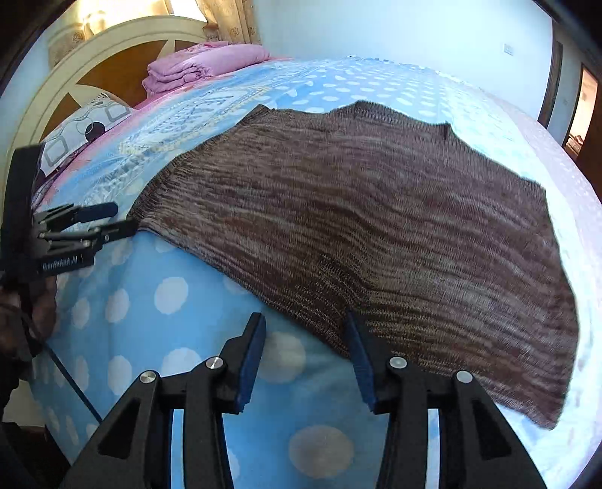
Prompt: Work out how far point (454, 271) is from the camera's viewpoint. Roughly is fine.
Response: 0.12m.

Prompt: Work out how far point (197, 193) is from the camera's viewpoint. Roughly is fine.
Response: 0.20m.

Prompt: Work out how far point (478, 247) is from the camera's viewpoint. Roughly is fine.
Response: 0.13m.

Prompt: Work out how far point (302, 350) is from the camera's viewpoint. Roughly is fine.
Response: 0.11m.

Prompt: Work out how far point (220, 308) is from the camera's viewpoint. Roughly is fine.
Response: 0.13m.

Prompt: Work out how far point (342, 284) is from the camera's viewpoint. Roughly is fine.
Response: 0.13m.

